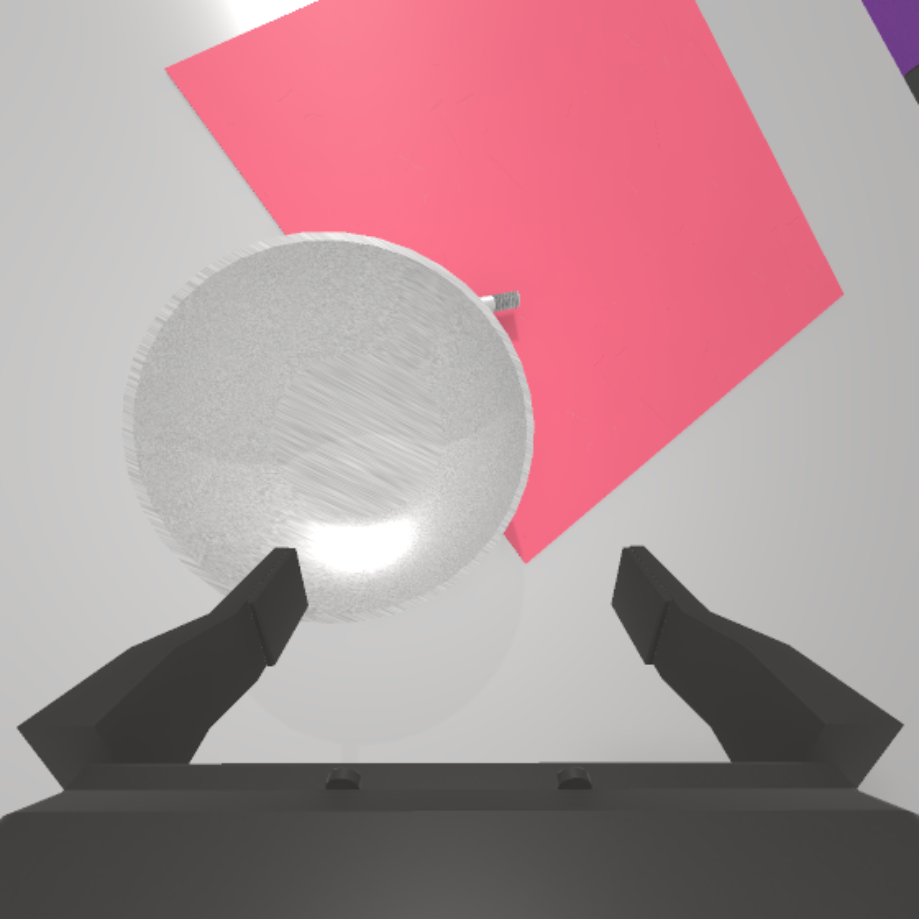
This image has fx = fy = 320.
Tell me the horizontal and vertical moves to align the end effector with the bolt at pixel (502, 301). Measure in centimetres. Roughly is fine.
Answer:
right 2 / up 9
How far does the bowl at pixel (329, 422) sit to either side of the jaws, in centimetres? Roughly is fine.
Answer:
left 6
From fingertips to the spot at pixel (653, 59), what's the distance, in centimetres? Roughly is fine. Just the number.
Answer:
30
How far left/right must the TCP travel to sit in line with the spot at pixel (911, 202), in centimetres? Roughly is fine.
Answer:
right 31
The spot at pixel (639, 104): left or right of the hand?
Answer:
right
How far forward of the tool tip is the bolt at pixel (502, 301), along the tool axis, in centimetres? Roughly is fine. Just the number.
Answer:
9
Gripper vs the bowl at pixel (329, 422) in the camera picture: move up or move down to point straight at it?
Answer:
up
